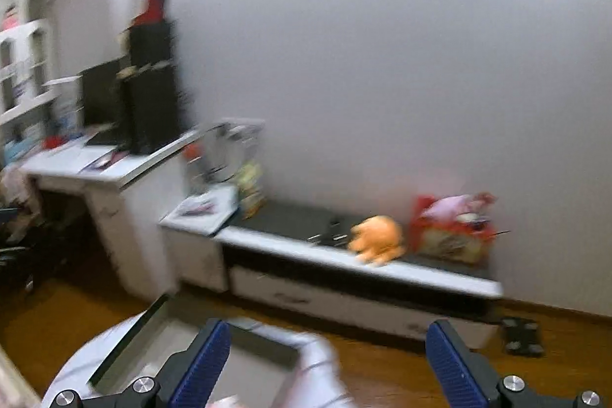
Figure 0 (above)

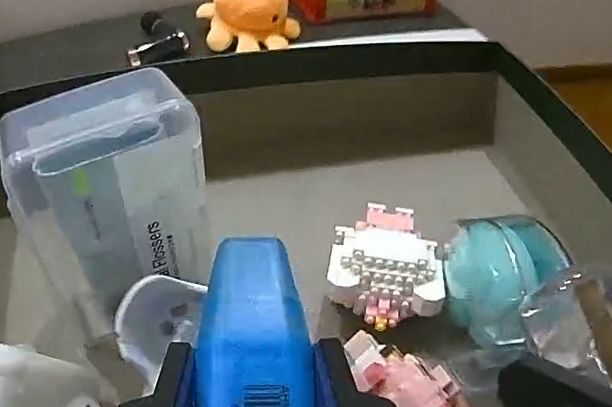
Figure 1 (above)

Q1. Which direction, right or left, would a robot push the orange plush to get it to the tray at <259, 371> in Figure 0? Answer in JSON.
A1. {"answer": "left"}

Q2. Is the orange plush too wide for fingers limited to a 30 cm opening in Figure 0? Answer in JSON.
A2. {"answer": false}

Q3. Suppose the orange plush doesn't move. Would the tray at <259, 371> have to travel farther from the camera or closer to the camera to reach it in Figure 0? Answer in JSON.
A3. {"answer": "farther"}

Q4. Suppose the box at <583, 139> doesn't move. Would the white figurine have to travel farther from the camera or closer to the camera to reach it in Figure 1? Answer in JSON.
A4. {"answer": "farther"}

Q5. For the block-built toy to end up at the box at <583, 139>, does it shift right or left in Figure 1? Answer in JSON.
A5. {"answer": "right"}

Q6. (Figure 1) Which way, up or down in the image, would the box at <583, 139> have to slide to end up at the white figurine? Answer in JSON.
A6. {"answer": "down"}

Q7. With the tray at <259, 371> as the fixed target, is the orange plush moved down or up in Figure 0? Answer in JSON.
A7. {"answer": "down"}

